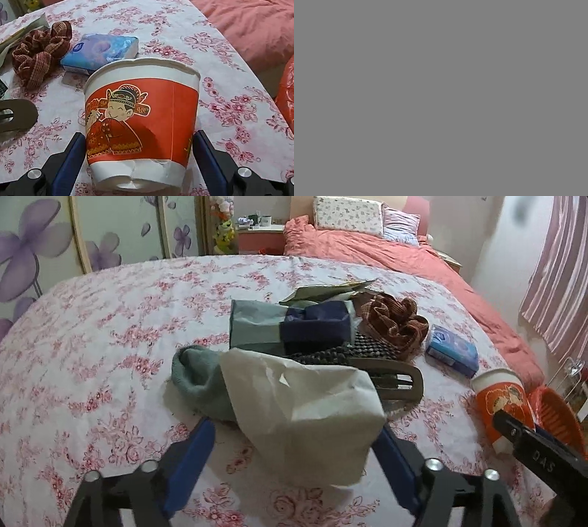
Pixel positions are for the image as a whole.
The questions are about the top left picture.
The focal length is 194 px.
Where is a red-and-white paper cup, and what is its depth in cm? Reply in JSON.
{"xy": [142, 125], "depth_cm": 9.9}
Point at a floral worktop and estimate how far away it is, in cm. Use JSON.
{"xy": [231, 107], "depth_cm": 14.8}
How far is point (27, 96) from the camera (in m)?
0.190
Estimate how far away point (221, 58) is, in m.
0.188
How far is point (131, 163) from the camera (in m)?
0.092
